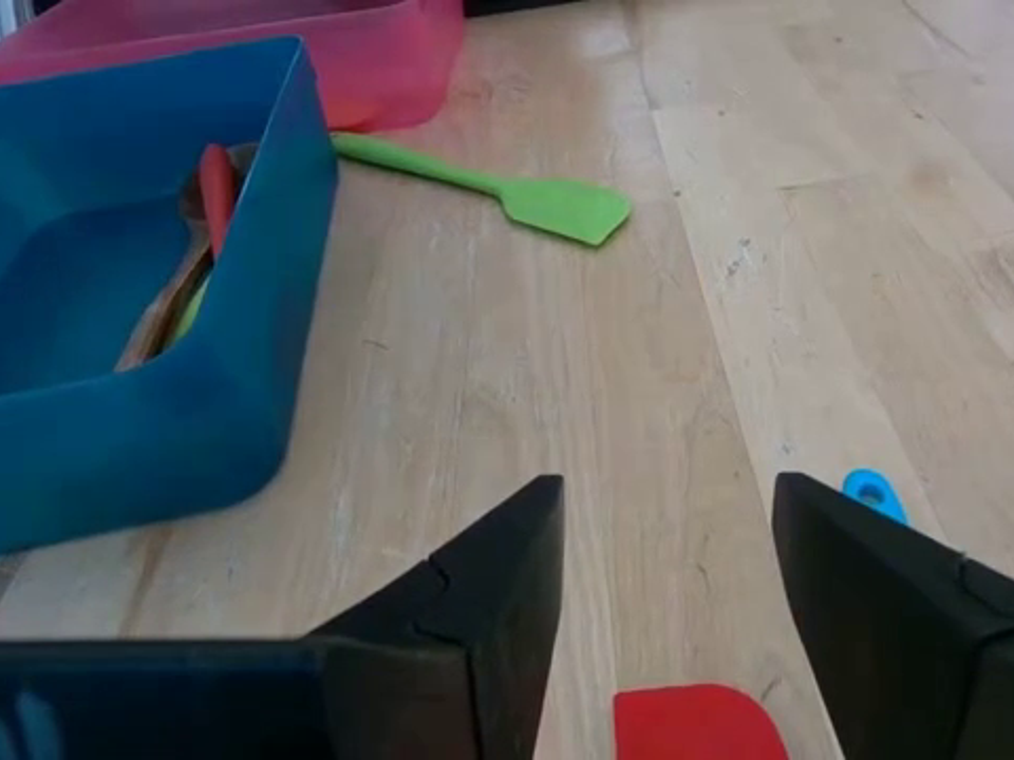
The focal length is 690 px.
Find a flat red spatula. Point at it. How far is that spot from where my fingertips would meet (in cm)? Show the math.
Where the fingertips would meet: at (667, 503), depth ≈ 10.9 cm
Flat red spatula: at (696, 725), depth ≈ 15.9 cm
Ahead = object depth - fingertip depth = 15.9 - 10.9 = 5.0 cm
Right of the fingertips ≈ 1.2 cm
Down from the fingertips ≈ 6.0 cm
Distance = sqrt(ahead^2 + right^2 + down^2) = sqrt(5.0^2 + 1.2^2 + 6.0^2) = 7.9 cm
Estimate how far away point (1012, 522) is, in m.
0.187
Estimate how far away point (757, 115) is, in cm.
37.0
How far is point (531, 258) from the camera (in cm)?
30.0
